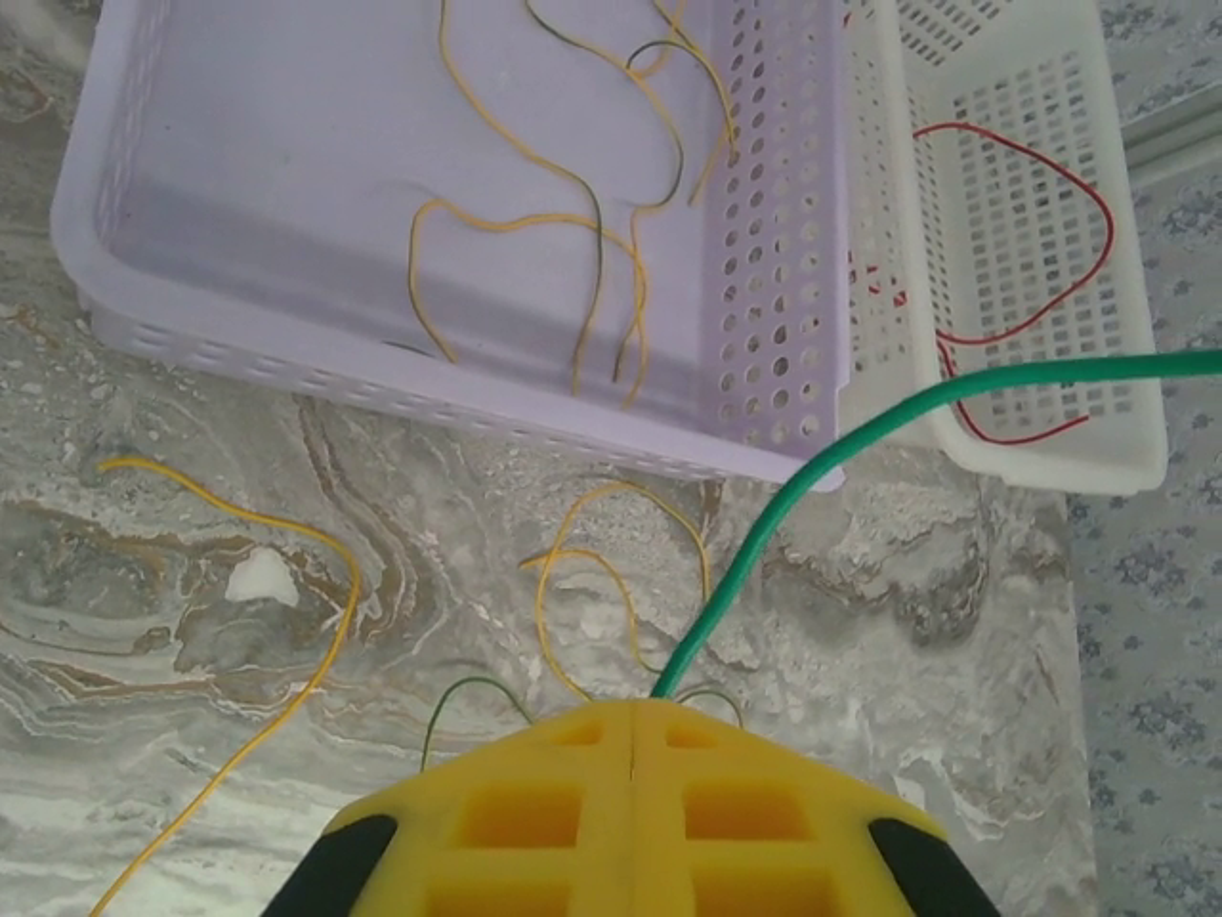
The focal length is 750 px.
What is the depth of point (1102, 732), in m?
0.60
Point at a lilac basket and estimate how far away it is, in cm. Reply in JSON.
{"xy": [783, 287], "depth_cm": 32.8}
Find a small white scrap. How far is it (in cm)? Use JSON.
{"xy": [262, 577], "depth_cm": 23.5}
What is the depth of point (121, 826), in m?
0.20
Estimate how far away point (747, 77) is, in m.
0.38
